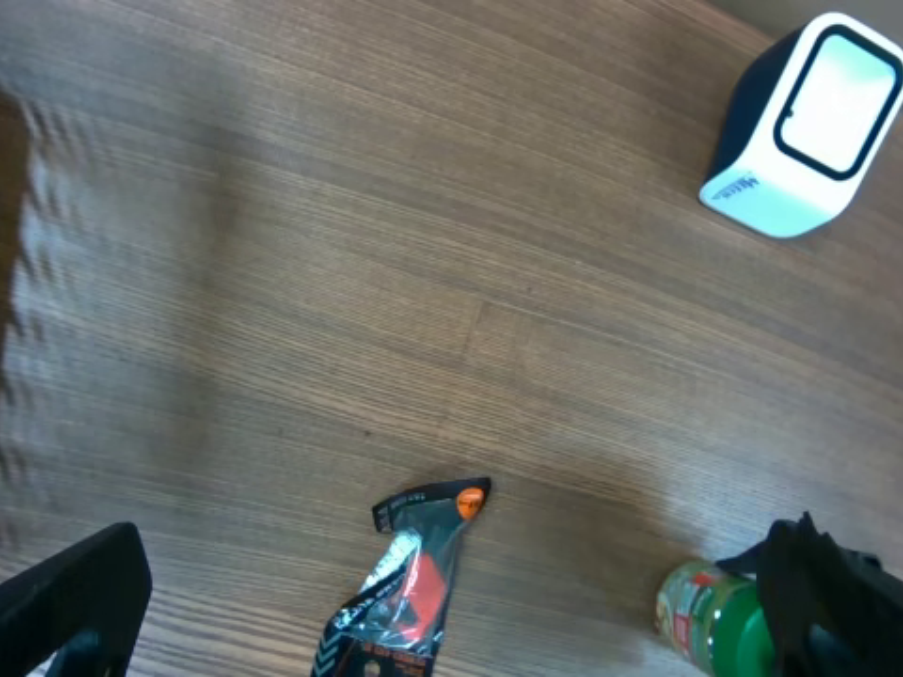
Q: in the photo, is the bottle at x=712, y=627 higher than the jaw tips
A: No.
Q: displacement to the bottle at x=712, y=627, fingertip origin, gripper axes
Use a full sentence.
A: For the jaws to reach the bottle at x=712, y=627, they need to travel 145 millimetres right, 225 millimetres down and 166 millimetres forward.
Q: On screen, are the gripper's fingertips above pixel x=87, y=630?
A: Yes.
